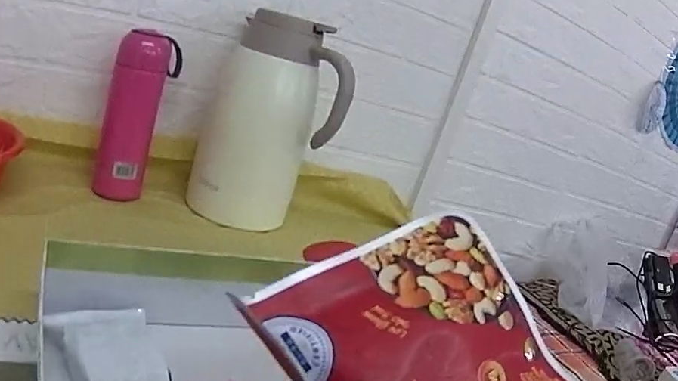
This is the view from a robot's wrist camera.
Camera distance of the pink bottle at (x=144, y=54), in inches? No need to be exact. 22 inches
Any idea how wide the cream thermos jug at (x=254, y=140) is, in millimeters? 138 millimeters
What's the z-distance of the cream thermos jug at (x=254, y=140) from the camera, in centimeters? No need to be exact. 63 centimeters
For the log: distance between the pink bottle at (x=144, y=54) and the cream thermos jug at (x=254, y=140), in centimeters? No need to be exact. 16 centimeters
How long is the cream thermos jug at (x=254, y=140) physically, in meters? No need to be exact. 0.26 meters
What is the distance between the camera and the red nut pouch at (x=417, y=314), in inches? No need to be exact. 7 inches
